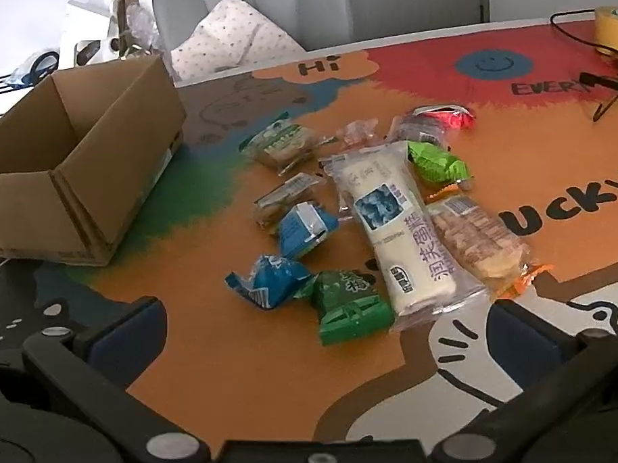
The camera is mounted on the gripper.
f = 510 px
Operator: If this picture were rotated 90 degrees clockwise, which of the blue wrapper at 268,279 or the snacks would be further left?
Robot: the blue wrapper
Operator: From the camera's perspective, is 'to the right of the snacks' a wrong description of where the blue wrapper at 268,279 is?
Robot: yes
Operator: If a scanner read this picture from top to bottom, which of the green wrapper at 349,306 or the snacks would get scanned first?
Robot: the snacks
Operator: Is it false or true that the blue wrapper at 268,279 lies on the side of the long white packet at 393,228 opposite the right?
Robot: true
